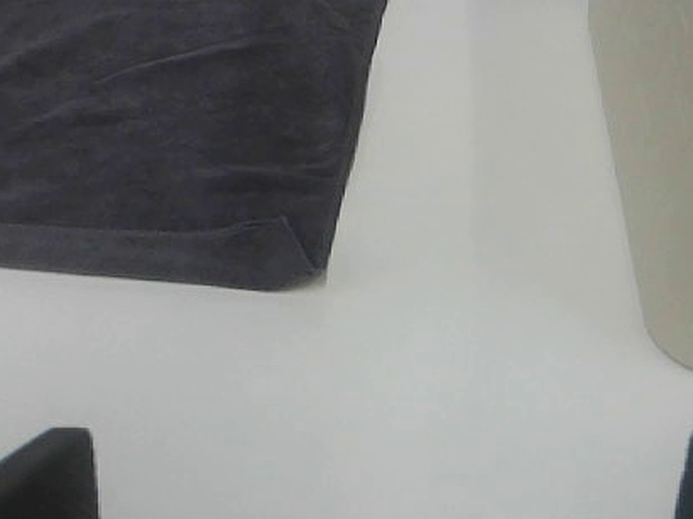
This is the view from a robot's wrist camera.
The actual distance between pixel (506, 347) and pixel (521, 418) is close to 3.9cm.
Between pixel (605, 117) and pixel (570, 17), the distance is 10.1cm.
Measured in 3D, the distance from pixel (521, 245) to pixel (403, 227) is 6.5cm.
Along the camera's viewing axis, pixel (521, 418) is 39.1cm out.
The picture puts pixel (406, 102) at a depth of 52.6cm.
The camera depth at pixel (403, 227) is 46.4cm.
Relative to the camera, pixel (570, 17) sits at a depth of 57.7cm.
The camera depth at pixel (605, 117) is 51.4cm.
